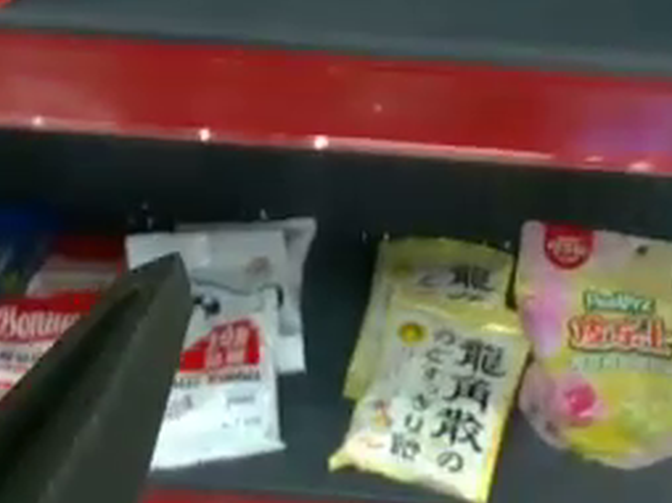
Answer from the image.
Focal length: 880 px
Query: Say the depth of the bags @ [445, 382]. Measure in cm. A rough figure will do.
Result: 75
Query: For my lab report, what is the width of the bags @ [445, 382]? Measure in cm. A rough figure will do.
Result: 12
